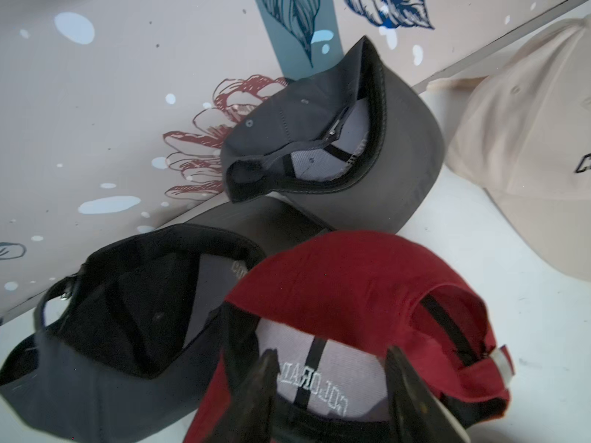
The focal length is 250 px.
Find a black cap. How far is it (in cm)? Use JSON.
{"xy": [375, 142], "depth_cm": 29.4}
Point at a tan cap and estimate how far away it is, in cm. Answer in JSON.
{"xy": [559, 134], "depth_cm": 22.6}
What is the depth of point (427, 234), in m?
0.285
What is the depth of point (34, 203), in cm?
29.3
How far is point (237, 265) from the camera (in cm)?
29.2
